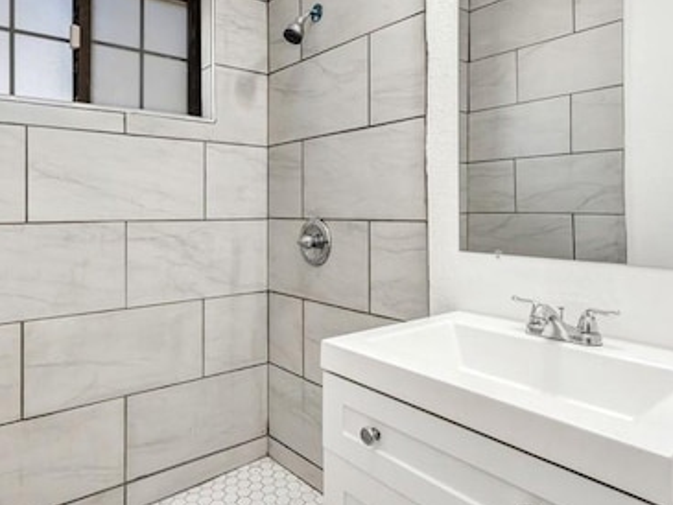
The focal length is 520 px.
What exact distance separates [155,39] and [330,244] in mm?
1061

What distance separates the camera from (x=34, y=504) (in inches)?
64.7

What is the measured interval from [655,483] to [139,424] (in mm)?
1613

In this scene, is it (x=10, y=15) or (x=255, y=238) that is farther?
(x=255, y=238)

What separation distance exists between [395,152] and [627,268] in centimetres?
71

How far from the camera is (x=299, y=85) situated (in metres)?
1.92

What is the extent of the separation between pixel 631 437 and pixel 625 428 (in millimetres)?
26

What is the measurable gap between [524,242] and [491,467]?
0.63m

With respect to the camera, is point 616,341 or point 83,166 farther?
point 83,166

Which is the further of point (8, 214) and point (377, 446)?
point (8, 214)

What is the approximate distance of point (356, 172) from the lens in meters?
1.72

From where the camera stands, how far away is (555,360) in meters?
1.17

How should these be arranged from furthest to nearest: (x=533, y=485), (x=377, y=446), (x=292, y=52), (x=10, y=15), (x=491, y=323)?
1. (x=292, y=52)
2. (x=10, y=15)
3. (x=491, y=323)
4. (x=377, y=446)
5. (x=533, y=485)

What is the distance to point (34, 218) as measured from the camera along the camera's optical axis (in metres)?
1.56

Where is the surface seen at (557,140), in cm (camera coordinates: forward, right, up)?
(127, 53, 28)

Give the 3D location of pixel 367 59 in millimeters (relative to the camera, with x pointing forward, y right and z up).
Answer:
(1640, 99, 635)

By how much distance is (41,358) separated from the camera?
5.30 ft

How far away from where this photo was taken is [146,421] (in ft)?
6.09

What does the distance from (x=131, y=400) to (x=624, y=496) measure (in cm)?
155

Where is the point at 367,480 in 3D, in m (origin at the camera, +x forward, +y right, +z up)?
(1.12, 0.06, -0.46)

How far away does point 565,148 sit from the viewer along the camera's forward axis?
125cm

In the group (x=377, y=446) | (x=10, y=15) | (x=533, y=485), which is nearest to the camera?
(x=533, y=485)

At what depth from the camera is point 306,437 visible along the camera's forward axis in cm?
202
